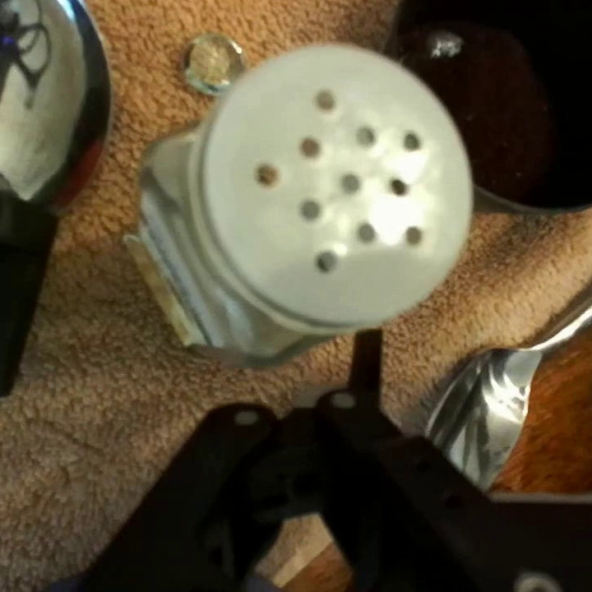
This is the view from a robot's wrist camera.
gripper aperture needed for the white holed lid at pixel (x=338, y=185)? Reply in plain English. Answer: Side to side, the width of the white holed lid at pixel (x=338, y=185) is about 1.6 in.
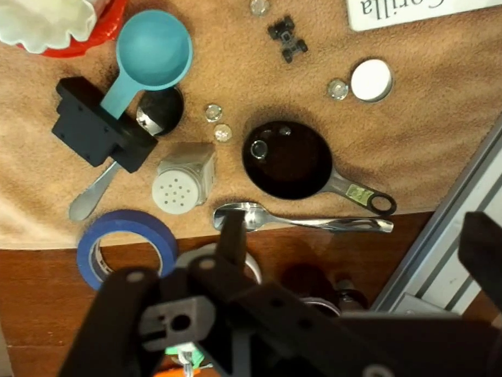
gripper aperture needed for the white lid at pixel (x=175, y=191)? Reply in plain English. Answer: Side to side, the width of the white lid at pixel (x=175, y=191) is about 1.6 in.
